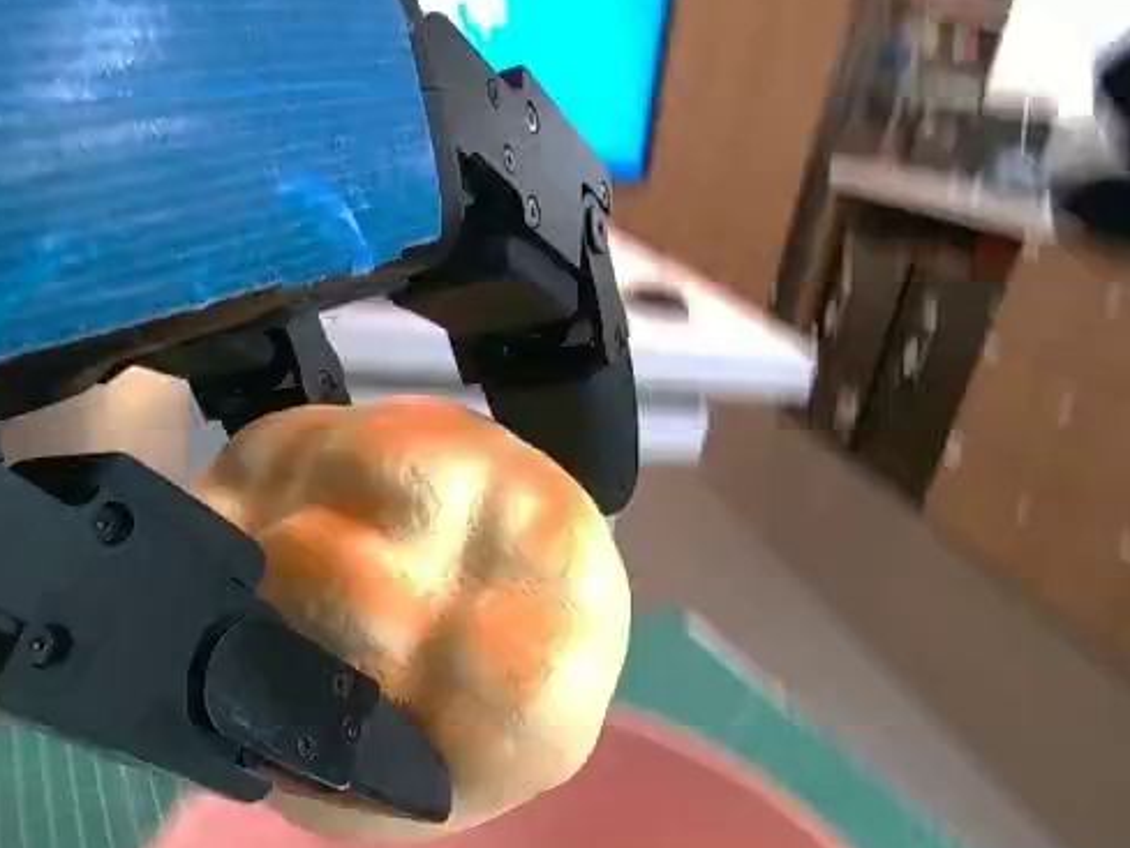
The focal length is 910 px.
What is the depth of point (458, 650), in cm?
12.1
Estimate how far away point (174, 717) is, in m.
0.085
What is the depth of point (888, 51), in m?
2.292
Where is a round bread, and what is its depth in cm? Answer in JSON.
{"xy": [433, 551], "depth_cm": 12.4}
